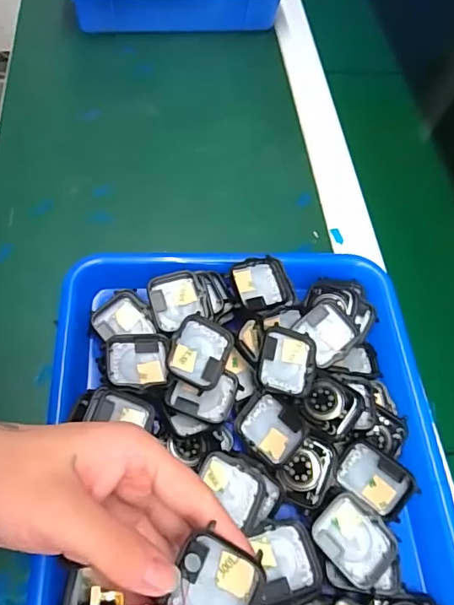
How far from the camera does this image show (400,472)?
30.9 cm

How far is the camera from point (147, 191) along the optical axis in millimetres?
432

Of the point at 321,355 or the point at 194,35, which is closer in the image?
the point at 321,355

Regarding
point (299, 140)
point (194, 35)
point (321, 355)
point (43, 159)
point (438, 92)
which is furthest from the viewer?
point (438, 92)

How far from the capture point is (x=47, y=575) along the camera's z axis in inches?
10.73

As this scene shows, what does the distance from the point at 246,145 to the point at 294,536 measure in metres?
0.34

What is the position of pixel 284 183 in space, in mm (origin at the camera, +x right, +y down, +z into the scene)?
(52, -113, 445)

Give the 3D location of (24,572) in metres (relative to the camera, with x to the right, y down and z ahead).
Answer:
(-0.122, 0.160, 0.288)

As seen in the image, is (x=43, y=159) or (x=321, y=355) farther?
(x=43, y=159)

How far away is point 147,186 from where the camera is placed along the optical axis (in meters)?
0.43

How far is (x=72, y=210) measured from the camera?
16.22 inches

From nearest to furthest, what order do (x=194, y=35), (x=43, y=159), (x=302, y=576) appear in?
(x=302, y=576) → (x=43, y=159) → (x=194, y=35)

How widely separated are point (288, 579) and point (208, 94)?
42.6 centimetres

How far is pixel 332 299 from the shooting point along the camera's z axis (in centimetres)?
35.3

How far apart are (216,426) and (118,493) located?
0.09 meters

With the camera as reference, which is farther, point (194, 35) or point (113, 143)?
point (194, 35)

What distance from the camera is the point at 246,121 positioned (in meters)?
0.47

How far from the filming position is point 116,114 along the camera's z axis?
18.17 inches

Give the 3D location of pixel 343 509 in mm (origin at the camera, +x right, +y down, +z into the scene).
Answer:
(69, 124, 307)

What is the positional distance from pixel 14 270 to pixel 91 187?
0.339 ft

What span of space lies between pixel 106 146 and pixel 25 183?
0.09m

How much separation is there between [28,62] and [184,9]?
0.18 metres

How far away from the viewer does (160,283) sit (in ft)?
1.11
